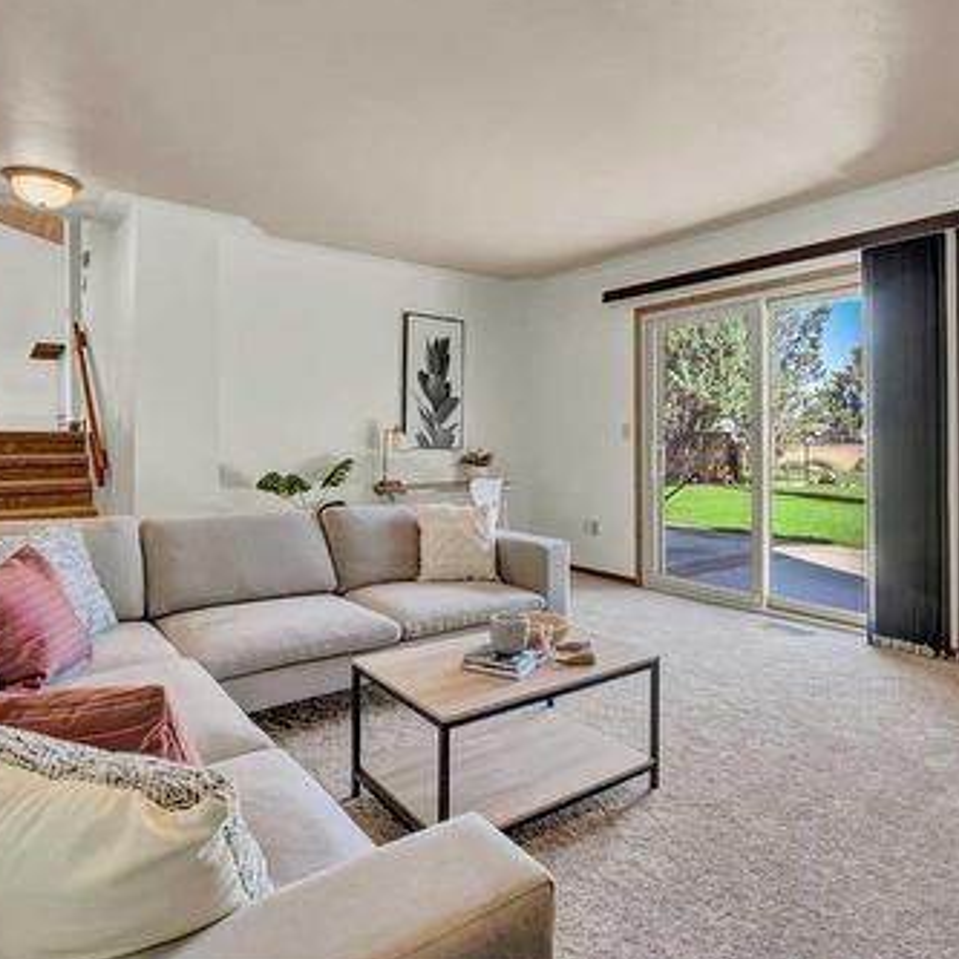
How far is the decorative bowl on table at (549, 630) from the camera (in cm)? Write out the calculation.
Edge pixels: (529, 630), (571, 630)
Real size ≈ 14.2 cm
Apparent size = 571 - 529 = 42 px
Focal length ≈ 690 px
Depth = focal length · real size / apparent size = 690 · 14.2 / 42 = 233.3 cm
